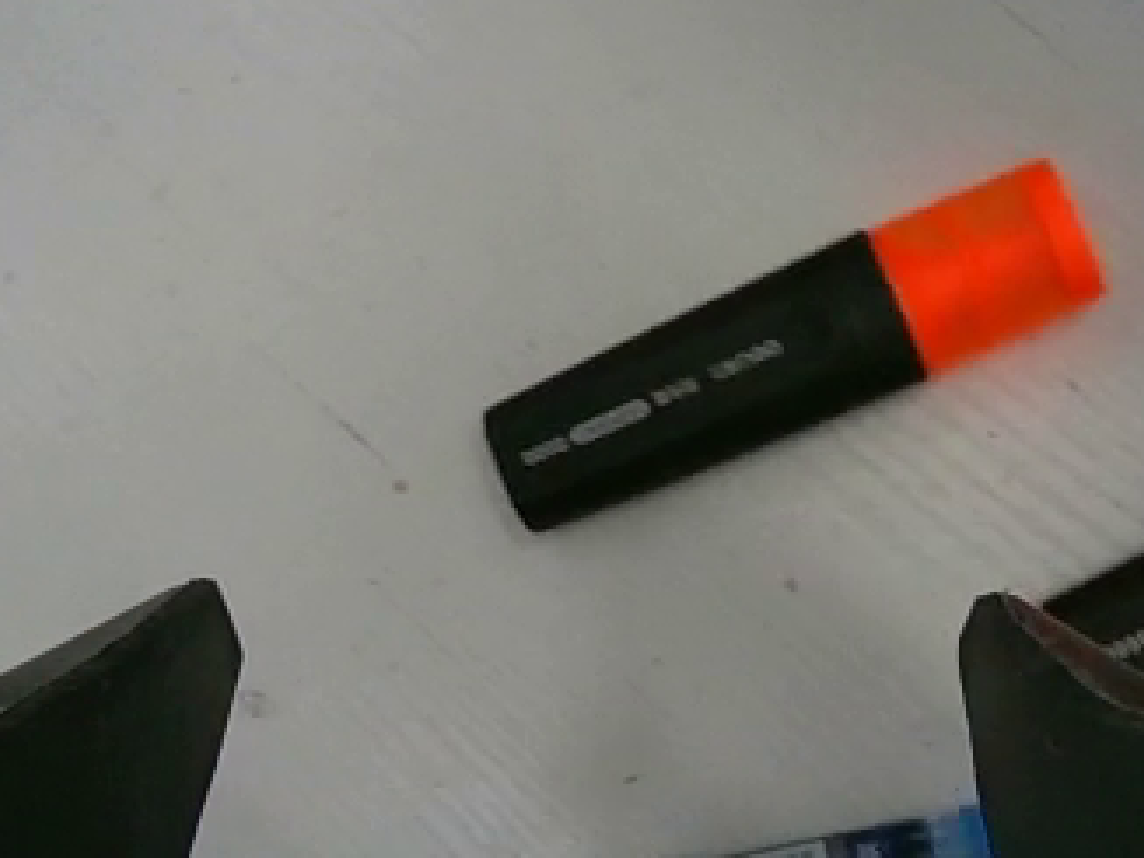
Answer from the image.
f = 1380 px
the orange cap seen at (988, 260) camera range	22 cm
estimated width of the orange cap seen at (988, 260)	3 cm
